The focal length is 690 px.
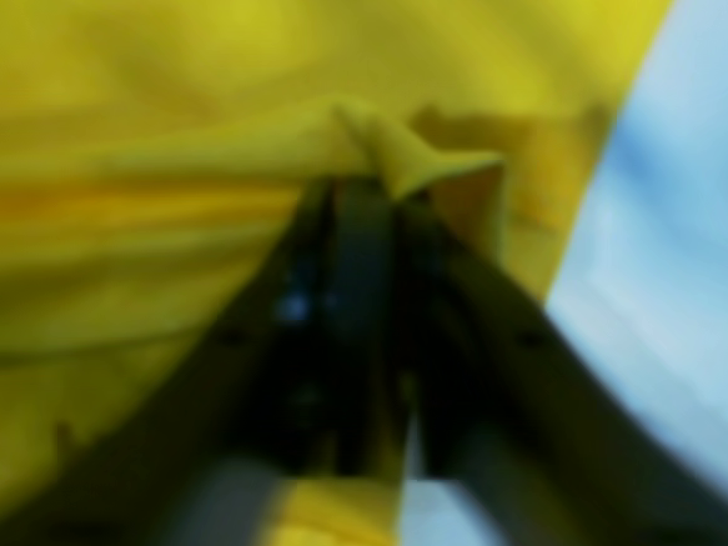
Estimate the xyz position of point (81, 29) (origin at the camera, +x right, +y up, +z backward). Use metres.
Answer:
(-0.056, 0.048, -0.138)

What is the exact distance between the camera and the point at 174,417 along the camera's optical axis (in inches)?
2.77

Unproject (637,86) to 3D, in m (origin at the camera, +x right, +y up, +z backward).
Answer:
(0.054, 0.036, -0.134)

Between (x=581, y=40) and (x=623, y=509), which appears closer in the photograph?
(x=623, y=509)

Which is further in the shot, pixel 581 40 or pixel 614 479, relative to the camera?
pixel 581 40

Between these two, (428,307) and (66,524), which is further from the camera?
(428,307)

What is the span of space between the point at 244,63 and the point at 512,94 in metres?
0.053

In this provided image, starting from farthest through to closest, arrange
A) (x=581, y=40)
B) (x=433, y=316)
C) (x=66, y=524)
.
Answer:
(x=581, y=40) → (x=433, y=316) → (x=66, y=524)

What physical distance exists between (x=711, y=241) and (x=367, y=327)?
9.2cm

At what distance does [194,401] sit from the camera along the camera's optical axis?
0.072 m

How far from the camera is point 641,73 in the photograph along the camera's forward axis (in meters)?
0.133

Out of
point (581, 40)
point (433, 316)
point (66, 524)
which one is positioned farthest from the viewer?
point (581, 40)

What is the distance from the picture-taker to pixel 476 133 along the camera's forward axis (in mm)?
140

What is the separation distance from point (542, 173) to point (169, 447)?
0.329 feet

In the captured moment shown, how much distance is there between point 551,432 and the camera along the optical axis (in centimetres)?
6.6

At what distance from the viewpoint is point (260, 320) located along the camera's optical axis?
0.085m

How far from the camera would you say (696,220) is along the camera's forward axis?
0.465 ft

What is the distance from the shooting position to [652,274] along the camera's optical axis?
5.75 inches

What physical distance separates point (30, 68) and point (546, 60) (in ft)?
0.332

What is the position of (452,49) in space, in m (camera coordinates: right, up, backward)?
(0.018, 0.044, -0.136)

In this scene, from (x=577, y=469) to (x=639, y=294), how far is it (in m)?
0.096

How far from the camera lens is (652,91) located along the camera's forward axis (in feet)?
0.439
